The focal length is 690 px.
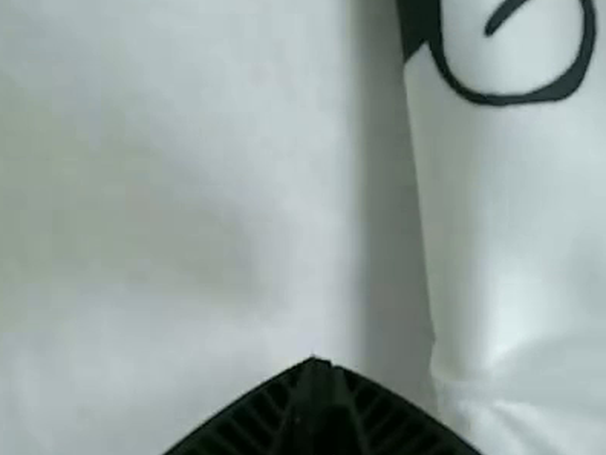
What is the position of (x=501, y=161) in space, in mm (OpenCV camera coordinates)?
(38, -13, 133)

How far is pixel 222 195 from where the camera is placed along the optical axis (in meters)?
0.145

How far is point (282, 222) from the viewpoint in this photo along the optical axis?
0.476 feet

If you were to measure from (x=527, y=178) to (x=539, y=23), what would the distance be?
0.028m

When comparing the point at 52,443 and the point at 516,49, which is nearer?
the point at 516,49

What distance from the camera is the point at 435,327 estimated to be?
144 millimetres

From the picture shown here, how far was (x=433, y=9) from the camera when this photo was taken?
0.415ft

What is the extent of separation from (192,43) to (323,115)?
2.8cm

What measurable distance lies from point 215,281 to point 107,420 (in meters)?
0.042

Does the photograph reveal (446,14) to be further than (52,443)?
No

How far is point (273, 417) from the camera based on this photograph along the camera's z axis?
11.4cm

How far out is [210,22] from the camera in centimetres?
13.7

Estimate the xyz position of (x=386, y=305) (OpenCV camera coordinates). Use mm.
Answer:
(18, 17, 148)

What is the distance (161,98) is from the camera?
0.464 ft

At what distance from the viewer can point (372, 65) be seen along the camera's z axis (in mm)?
136

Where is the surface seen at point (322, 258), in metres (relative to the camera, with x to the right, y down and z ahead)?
(0.004, 0.006, 0.146)

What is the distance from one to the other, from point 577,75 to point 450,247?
4.0 cm

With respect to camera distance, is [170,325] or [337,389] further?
[170,325]

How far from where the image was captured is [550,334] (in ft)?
0.462

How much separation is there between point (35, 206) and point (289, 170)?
0.172 ft

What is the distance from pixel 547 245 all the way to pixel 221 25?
0.252 ft
